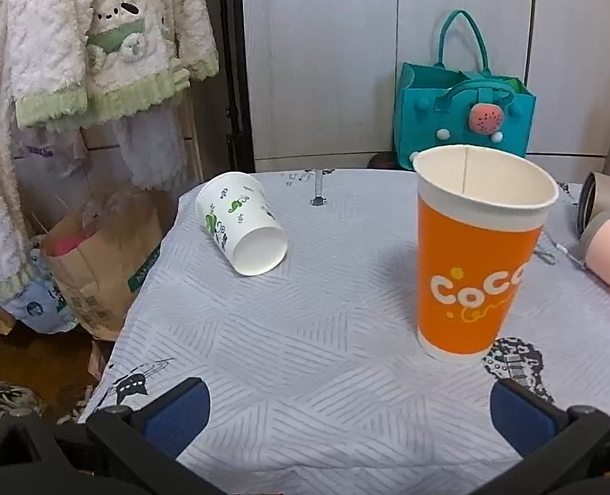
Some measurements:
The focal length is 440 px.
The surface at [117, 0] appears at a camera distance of 22.9 inches.
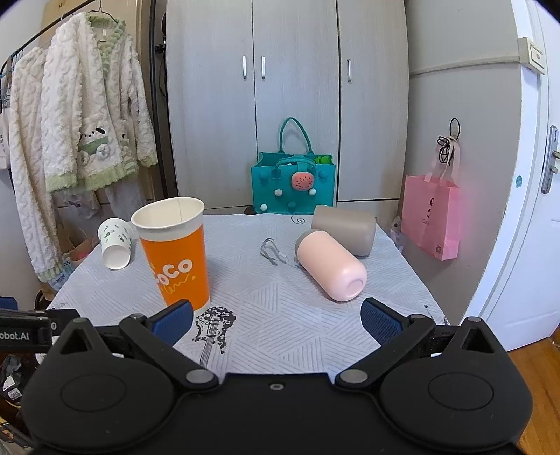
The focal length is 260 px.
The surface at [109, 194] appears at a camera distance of 37.4 inches.
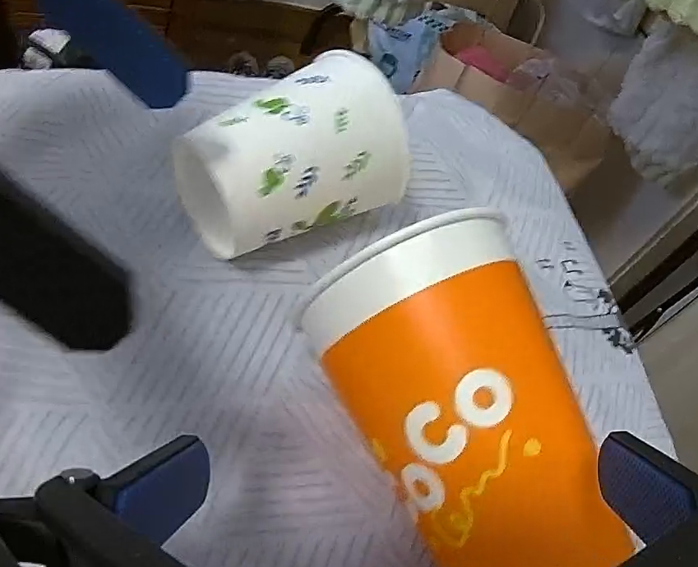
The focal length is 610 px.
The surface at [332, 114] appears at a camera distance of 9.1 inches.
